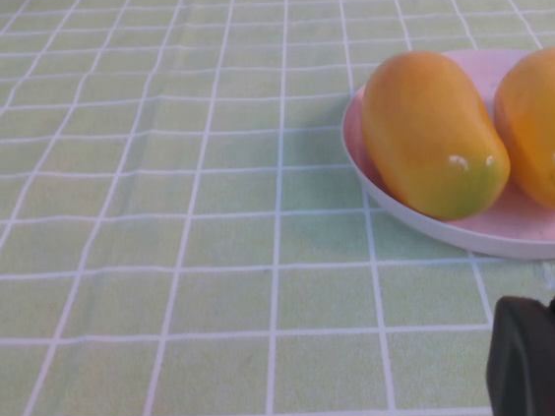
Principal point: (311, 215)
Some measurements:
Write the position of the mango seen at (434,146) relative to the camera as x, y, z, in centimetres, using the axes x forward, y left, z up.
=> (27.1, -5.6, 3.2)
